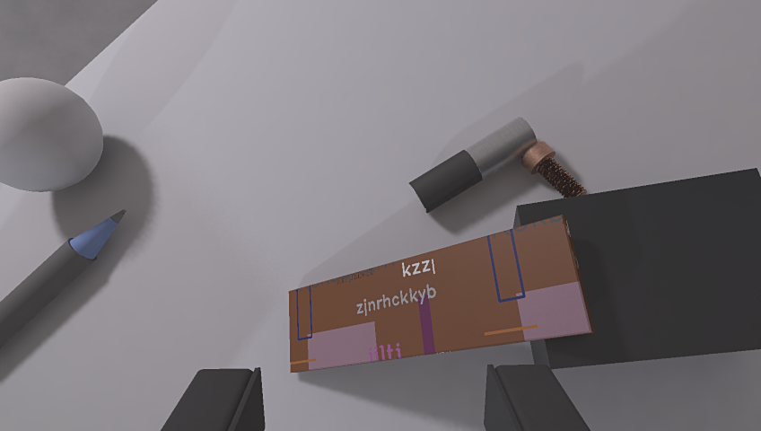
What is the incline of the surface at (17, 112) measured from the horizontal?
Approximately 36°.
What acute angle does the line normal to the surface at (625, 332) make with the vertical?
Approximately 0°.
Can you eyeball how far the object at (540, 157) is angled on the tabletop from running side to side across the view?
Approximately 54°.
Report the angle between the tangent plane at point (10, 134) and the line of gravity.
Approximately 53°.
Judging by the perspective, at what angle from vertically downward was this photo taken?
Approximately 23°.
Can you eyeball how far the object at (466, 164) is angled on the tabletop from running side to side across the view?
Approximately 29°.
